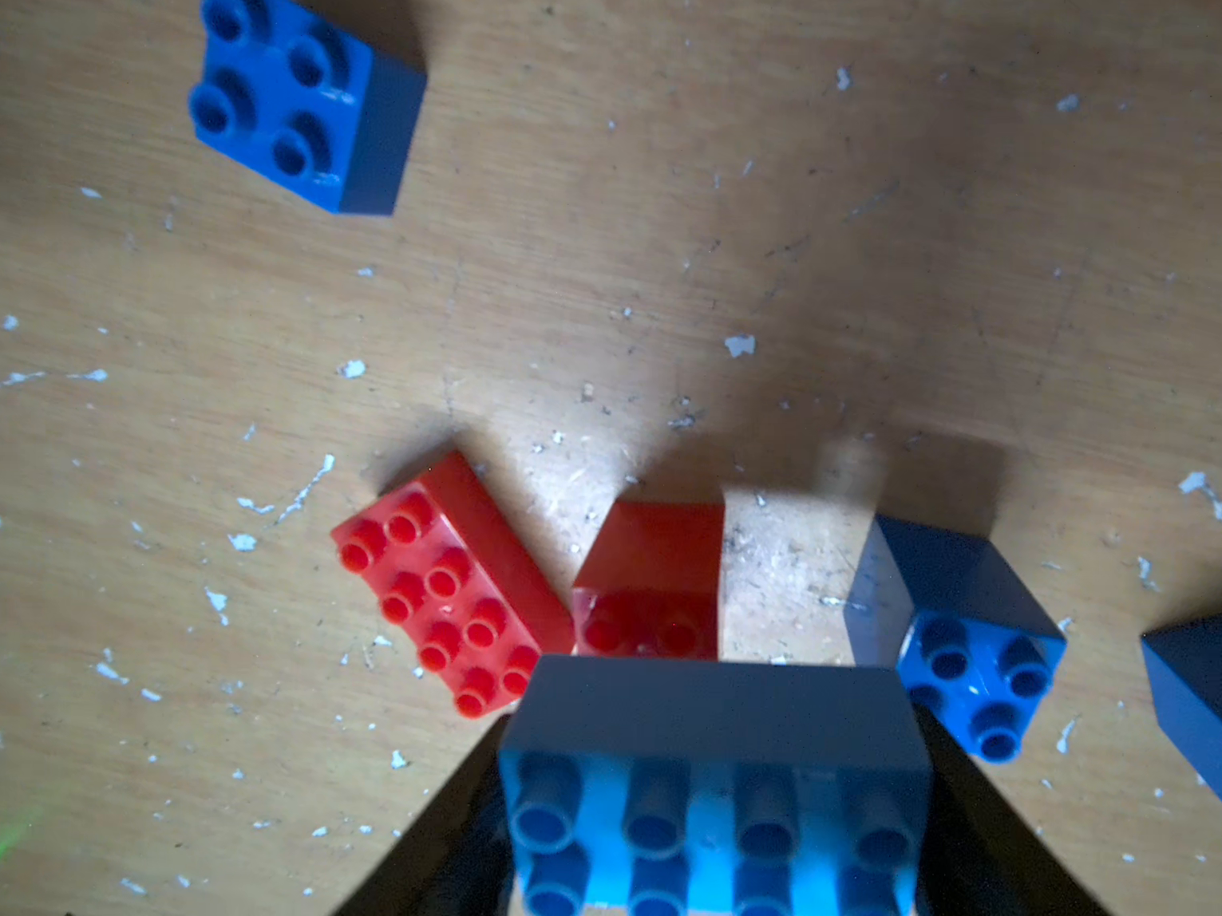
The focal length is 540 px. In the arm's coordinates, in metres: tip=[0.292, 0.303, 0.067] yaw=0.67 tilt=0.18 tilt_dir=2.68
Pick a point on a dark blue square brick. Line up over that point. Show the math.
Dark blue square brick: at (970, 646)
Going straight down, the gripper lands at: (695, 740)
Gap right in the picture ≈ 0.053 m
Gap up in the picture ≈ 0.008 m
Picture right, in the arm's axes = (cos(yaw), sin(yaw)) = (cos(0.67), sin(0.67)) = (0.784, 0.621)
Picture up, in the arm's axes = (-sin(yaw), cos(yaw)) = (-0.621, 0.784)
Move = gap right × picture right + gap up × picture up = 0.053 × (0.784, 0.621) + 0.008 × (-0.621, 0.784) = (0.037, 0.039) m
New position = tip + move = (0.292, 0.303) + (0.037, 0.039) = (0.329, 0.342) m
Distance to move = √(0.037² + 0.039²) = 0.054 m
Already lined up (within 0.02 m)? 0.054 ≥ 0.02, so no
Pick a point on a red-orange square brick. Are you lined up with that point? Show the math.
Red-orange square brick: at (647, 587)
Going straight down, the gripper lands at: (695, 740)
Gap right in the picture ≈ -0.012 m
Gap up in the picture ≈ 0.014 m
Picture right, in the arm's axes = (cos(yaw), sin(yaw)) = (cos(0.67), sin(0.67)) = (0.784, 0.621)
Picture up, in the arm's axes = (-sin(yaw), cos(yaw)) = (-0.621, 0.784)
Move = gap right × picture right + gap up × picture up = -0.012 × (0.784, 0.621) + 0.014 × (-0.621, 0.784) = (-0.018, 0.004) m
New position = tip + move = (0.292, 0.303) + (-0.018, 0.004) = (0.274, 0.307) m
Distance to move = √((-0.018)² + 0.004²) = 0.018 m
Lined up (within 0.02 m)? 0.018 < 0.02, so yes
